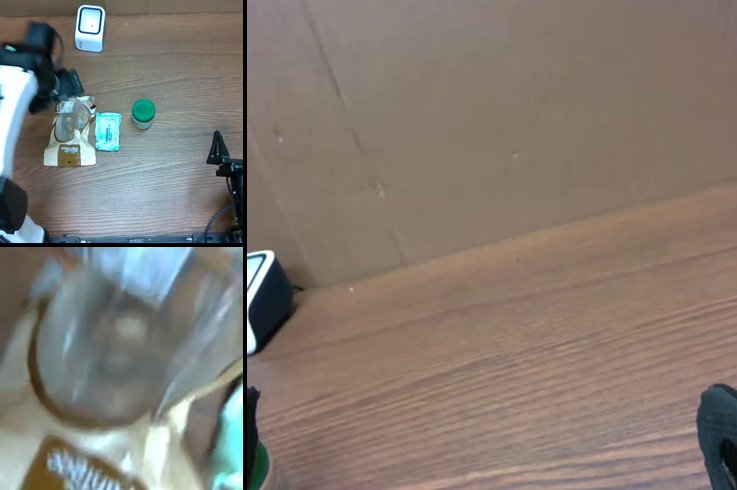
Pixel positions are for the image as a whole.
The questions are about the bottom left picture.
From the viewpoint of this photo, the spot at pixel 2,292 is 0.264m away.
Between the spot at pixel 145,345 and the spot at pixel 234,486, the one closer to the camera is the spot at pixel 145,345.
The camera sees the spot at pixel 16,253 at a depth of 0.257m.
The camera sees the bag at pixel 104,384 at a depth of 0.259m.
